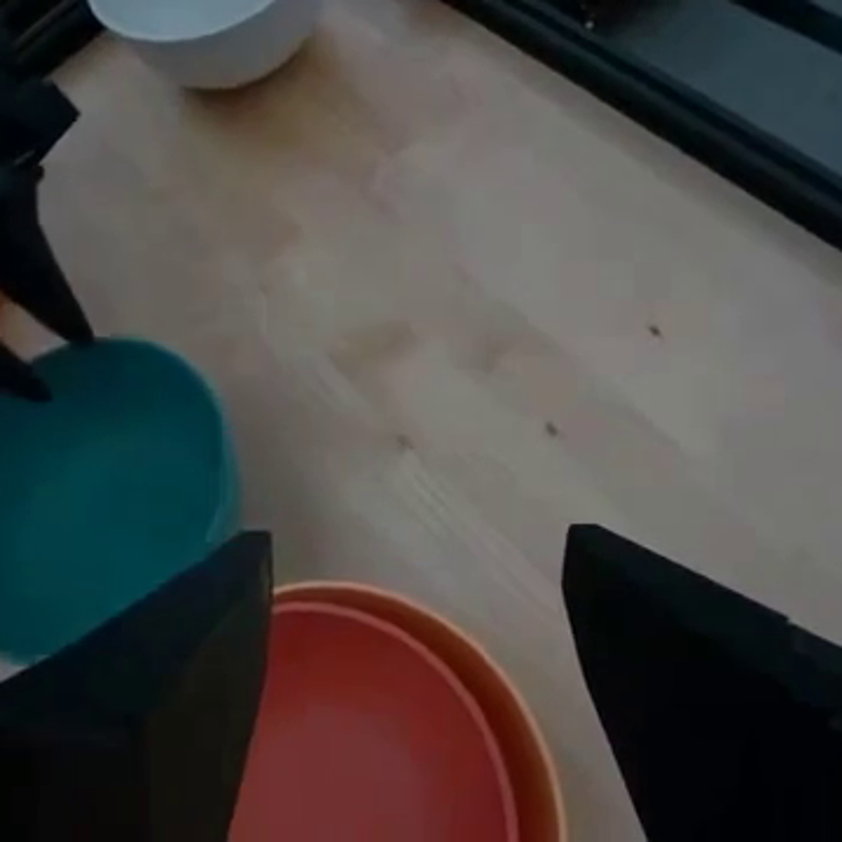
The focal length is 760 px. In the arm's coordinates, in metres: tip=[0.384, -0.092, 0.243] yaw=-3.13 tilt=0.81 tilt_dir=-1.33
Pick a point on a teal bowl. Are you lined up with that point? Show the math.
Teal bowl: at (83, 487)
Where the gripper would land if lowered vertically: (493, 686)
Offset right in the image ≈ -0.188 m
Offset up in the image ≈ 0.097 m
Image right, in the arm's axes = (cos(yaw), sin(yaw)) = (cos(-3.13), sin(-3.13)) = (-1.000, -0.012)
Image up, in the arm's axes = (-sin(yaw), cos(yaw)) = (0.012, -1.000)
Move = offset right * image right + offset up * image up = -0.188 * (-1.000, -0.012) + 0.097 * (0.012, -1.000) = (0.189, -0.095) m
New position = tip + move = (0.384, -0.092) + (0.189, -0.095) = (0.573, -0.187) m
Distance to move = sqrt(0.189^2 + (-0.095)^2) = 0.212 m
Lined up (within 0.02 m)? 0.212 >= 0.02, so no
